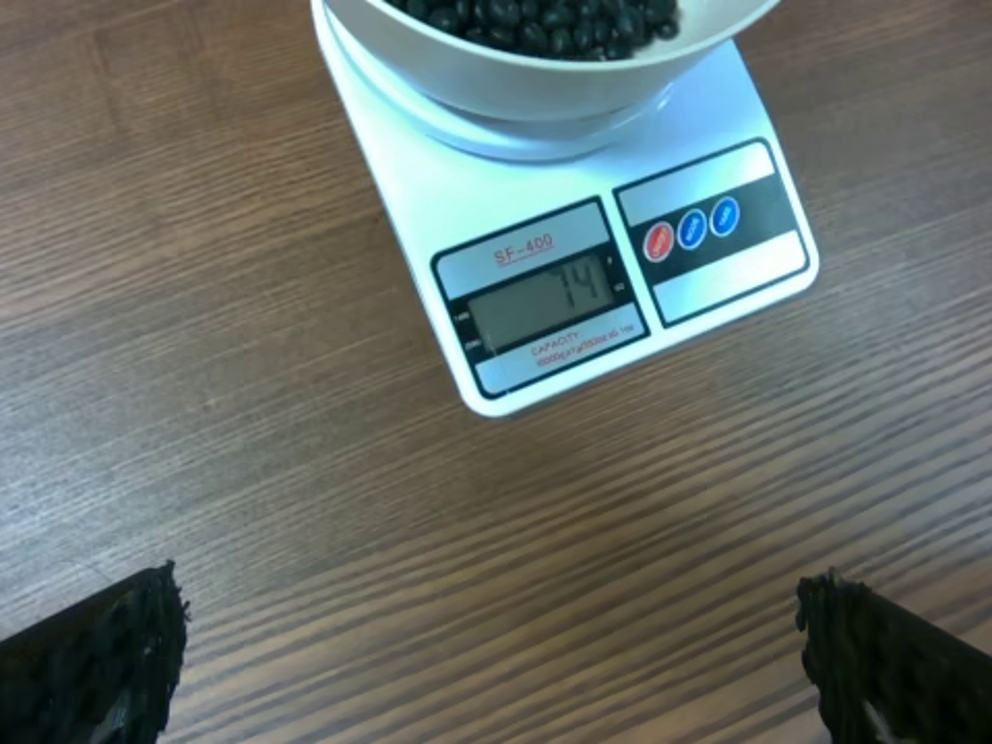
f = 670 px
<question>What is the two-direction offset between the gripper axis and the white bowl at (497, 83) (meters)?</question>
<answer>0.003 m to the left, 0.063 m up</answer>
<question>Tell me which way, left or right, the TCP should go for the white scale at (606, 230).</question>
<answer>right</answer>
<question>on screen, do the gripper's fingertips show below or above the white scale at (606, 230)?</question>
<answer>below</answer>
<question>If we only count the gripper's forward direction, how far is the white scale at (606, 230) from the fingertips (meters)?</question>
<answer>0.175 m</answer>
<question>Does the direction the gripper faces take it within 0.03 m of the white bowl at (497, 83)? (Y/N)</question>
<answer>N</answer>
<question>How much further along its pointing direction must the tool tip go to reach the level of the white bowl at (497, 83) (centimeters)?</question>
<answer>12.1 cm</answer>
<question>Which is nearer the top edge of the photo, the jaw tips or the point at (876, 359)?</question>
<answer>the point at (876, 359)</answer>
